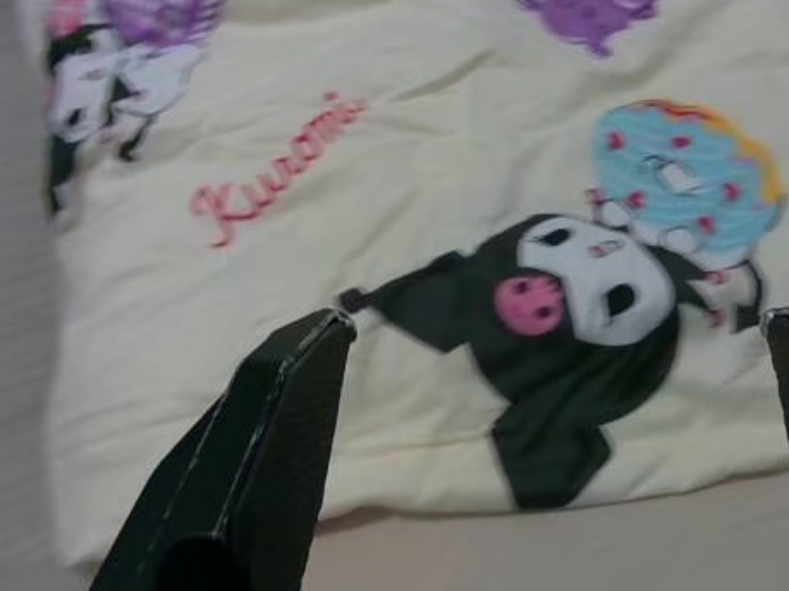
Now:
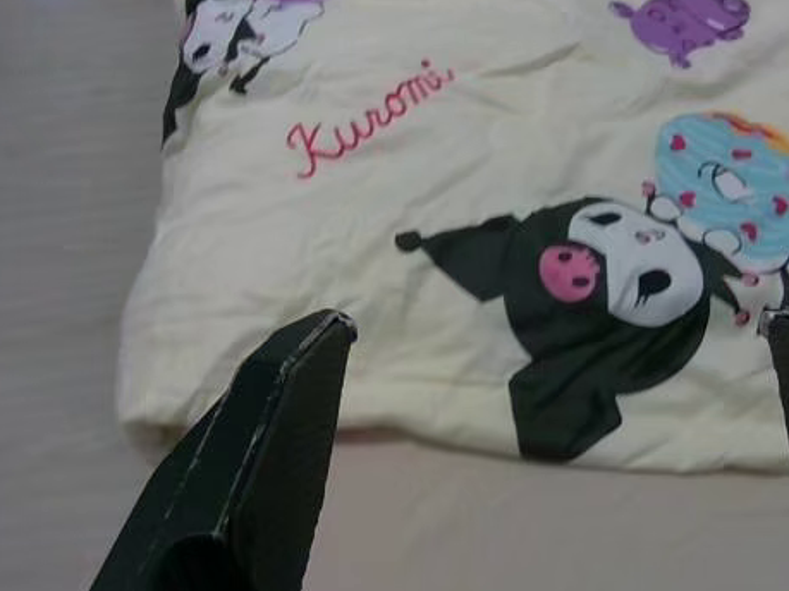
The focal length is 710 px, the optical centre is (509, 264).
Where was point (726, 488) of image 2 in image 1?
[729, 497]
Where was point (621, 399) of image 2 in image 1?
[607, 427]
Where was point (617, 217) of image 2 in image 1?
[568, 233]
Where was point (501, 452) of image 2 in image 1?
[494, 509]
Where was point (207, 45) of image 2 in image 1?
[78, 110]
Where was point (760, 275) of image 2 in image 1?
[725, 271]
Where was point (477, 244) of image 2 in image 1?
[426, 290]
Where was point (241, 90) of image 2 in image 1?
[129, 157]
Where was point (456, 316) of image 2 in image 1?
[420, 374]
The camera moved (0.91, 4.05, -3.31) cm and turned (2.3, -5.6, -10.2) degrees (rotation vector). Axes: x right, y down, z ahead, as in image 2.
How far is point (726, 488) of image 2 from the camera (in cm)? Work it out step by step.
Same point in image 1: (729, 497)
Lens distortion: small
Without the rotation = (729, 497) rotated by (-2.3, 5.6, 10.2) degrees = (761, 581)
Shift in y = 581 - 488 = 93 px
Pixels from centre = 581 - 264 = 317 px
Depth = (focal length × move down - pixels from centre × move ahead) / shift = (710 × 4.05 - 317 × (-3.31)) / 93 = (2875.5 - (-1049.27)) / 93 = 3924.77 / 93 = 42.2 cm
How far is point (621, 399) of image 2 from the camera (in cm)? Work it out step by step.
Same point in image 1: (607, 427)
Lens distortion: small
Without the rotation = (607, 427) rotated by (-2.3, 5.6, 10.2) degrees = (646, 482)
Shift in y = 482 - 399 = 83 px
Pixels from centre = 482 - 264 = 218 px
Depth = (focal length × move down - pixels from centre × move ahead) / shift = (710 × 4.05 - 218 × (-3.31)) / 83 = (2875.5 - (-721.58)) / 83 = 3597.08 / 83 = 43.3 cm
